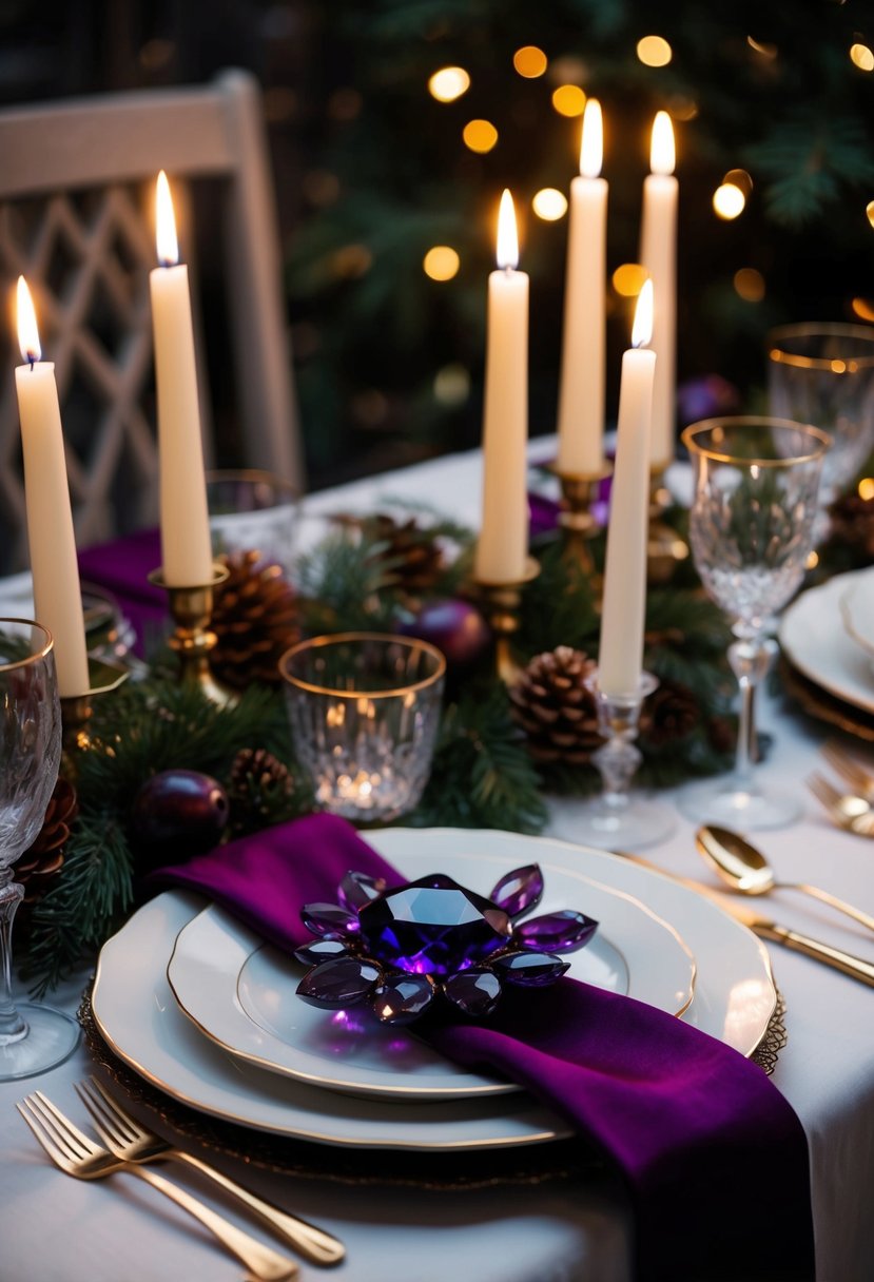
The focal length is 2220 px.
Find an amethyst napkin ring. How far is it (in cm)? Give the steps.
Location: (433, 944)
Endpoints: (297, 956), (595, 928)
Size in the image = √((595 − 297)² + (956 − 928)²) = 299 px
Real size ≈ 12.1 cm
Depth = focal length × real size / size in the image = 2220 × 12.1 / 299 = 89.8 cm
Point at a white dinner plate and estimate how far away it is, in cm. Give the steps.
Location: (388, 1121)
Endpoints: (117, 1049), (768, 962)
Size in the image = √((768 − 117)² + (1049 − 962)²) = 657 px
Real size ≈ 26.5 cm
Depth = focal length × real size / size in the image = 2220 × 26.5 / 657 = 89.5 cm
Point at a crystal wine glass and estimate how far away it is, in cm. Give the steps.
Location: (751, 570)
Endpoints: (739, 824), (755, 416)
Size in the image = √((755 − 739)² + (824 − 416)²) = 408 px
Real size ≈ 20.9 cm
Depth = focal length × real size / size in the image = 2220 × 20.9 / 408 = 113.7 cm
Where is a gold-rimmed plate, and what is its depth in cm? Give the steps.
Location: (386, 1054)
Endpoints: (190, 1015), (685, 947)
Size in the image = √((685 − 190)² + (1015 − 947)²) = 500 px
Real size ≈ 20.5 cm
Depth = focal length × real size / size in the image = 2220 × 20.5 / 500 = 91.0 cm
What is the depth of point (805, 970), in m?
0.985
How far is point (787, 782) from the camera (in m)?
1.171
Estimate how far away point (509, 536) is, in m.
1.165
